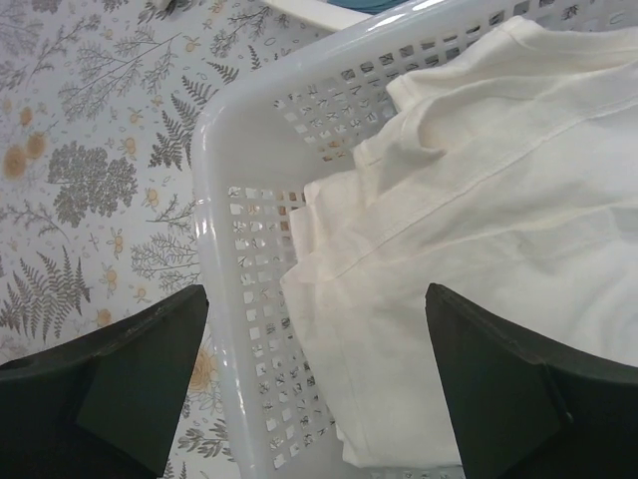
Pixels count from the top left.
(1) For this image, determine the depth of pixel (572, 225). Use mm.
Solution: Depth: 198mm.
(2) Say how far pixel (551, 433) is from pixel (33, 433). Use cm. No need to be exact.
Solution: About 9cm.
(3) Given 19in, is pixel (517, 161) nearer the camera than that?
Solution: yes
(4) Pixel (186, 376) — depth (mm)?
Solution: About 127mm from the camera.
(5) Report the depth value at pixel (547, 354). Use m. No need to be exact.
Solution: About 0.08m from the camera.
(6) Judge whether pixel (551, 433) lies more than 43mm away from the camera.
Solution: yes
